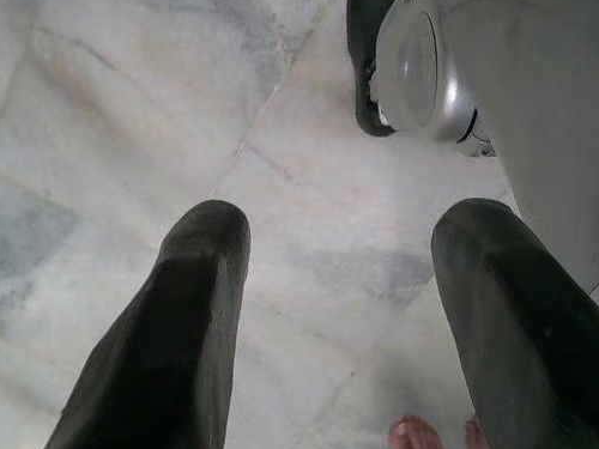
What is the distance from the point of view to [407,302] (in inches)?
25.74

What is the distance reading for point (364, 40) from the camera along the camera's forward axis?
0.518 m

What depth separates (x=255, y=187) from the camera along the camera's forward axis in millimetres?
609

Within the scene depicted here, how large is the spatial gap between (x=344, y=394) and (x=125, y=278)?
355 mm

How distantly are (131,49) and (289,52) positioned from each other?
18.3 cm

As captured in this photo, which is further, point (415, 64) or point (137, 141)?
point (137, 141)

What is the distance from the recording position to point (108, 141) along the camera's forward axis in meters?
0.588

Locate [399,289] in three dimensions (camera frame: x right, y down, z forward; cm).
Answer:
(13.4, 8.7, 64.7)

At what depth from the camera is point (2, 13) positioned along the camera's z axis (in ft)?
1.741

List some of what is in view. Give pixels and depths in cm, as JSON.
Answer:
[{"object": "floor", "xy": [101, 73], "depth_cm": 55.6}]

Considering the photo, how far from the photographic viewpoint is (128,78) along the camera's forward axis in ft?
1.830

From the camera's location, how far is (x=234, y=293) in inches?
3.50

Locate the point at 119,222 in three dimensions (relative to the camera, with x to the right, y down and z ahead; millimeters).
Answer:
(-237, -3, 631)

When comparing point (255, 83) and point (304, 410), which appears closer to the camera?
point (255, 83)

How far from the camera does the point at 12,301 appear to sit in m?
0.677

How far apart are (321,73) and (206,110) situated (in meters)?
0.144

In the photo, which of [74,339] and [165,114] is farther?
[74,339]

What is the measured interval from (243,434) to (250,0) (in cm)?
60.7
